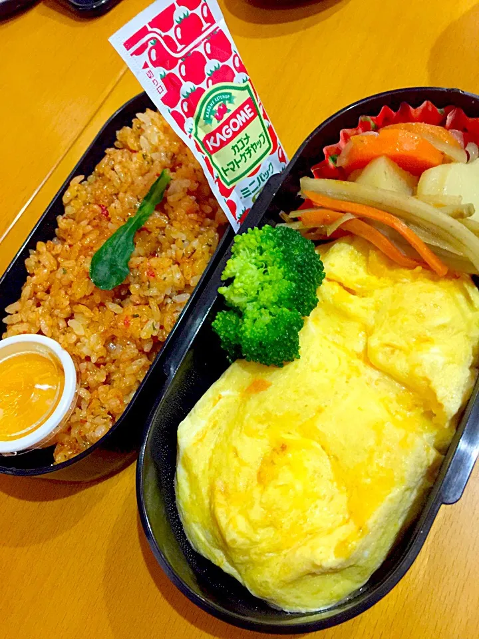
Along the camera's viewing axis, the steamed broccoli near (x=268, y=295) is 9 inches out.
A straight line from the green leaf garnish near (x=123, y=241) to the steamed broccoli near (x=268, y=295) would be 3 inches long.
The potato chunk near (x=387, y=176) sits 9 inches from the camera.
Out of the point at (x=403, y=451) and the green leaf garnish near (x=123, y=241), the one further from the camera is the green leaf garnish near (x=123, y=241).
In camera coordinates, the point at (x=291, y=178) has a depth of 10 inches.
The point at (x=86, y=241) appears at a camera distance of 11 inches.
